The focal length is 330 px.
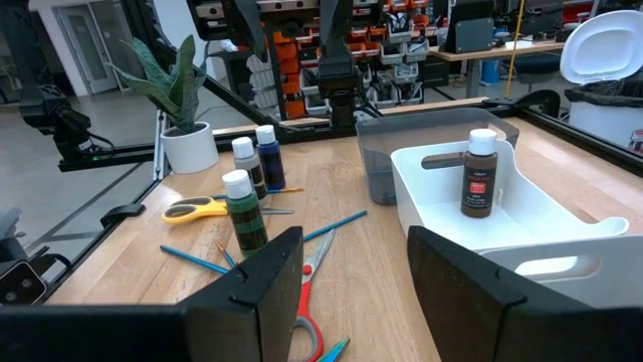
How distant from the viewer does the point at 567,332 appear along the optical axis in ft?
0.15

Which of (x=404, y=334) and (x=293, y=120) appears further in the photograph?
(x=293, y=120)

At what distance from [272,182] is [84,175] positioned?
3.45 meters

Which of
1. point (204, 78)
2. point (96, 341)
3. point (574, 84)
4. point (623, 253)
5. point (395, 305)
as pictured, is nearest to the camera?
point (96, 341)

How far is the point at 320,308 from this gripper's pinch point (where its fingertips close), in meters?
0.21

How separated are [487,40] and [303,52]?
1.34 meters

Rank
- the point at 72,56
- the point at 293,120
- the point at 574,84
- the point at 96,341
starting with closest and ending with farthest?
the point at 96,341 → the point at 293,120 → the point at 574,84 → the point at 72,56

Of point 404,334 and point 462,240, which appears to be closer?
point 404,334

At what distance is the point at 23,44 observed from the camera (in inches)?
23.96

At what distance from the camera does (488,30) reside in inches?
85.58

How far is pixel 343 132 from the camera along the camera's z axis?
69.4cm

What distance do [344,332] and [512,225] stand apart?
22.6cm

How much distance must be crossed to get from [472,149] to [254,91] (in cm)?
288.3

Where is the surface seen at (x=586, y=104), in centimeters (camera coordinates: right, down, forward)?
(137.6, -40.3, 165.5)

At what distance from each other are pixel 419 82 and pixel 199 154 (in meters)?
2.05

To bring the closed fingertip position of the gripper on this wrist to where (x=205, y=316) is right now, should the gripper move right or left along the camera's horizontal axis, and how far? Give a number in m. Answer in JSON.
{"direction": "left", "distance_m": 0.024}

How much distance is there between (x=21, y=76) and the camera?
2.038ft

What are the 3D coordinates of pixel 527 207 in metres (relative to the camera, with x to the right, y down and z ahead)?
(0.219, 0.027, 0.338)

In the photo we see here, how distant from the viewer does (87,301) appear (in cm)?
33.6

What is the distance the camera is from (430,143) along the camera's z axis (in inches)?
20.77

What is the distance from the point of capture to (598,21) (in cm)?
172.5

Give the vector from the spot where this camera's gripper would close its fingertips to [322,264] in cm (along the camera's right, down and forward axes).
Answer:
(-0.8, 7.0, 23.6)

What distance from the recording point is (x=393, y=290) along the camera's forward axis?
0.991ft

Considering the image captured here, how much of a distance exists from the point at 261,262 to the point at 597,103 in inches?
83.28

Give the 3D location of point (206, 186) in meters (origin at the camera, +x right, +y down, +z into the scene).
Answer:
(-0.197, 0.008, 0.561)

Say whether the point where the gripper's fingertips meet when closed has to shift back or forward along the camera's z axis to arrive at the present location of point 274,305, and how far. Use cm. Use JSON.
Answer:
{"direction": "back", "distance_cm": 4.0}

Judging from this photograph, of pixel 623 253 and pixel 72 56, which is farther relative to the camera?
pixel 72 56
